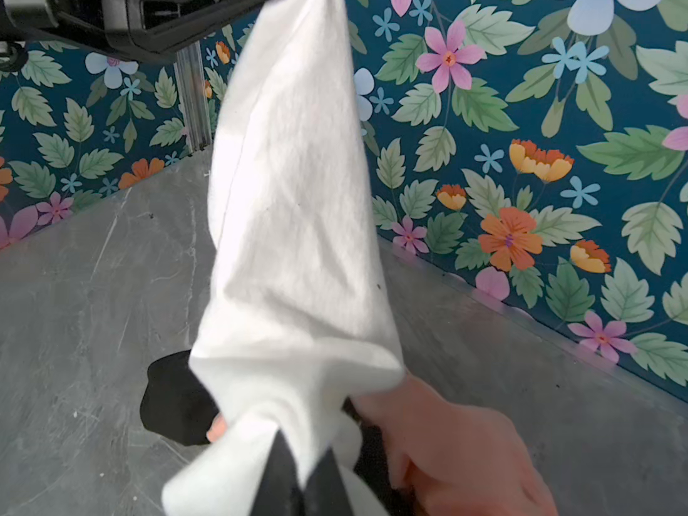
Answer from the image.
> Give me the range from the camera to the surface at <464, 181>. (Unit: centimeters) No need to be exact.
It's about 53 centimeters away.
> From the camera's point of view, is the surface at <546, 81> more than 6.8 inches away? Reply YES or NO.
YES.
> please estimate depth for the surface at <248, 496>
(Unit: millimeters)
Its depth is about 95 millimeters.
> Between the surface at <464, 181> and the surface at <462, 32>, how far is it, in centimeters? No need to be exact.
16 centimeters
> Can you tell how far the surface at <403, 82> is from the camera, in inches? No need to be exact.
The surface at <403, 82> sits about 20 inches away.
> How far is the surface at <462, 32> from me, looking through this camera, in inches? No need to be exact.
Estimated at 17 inches.
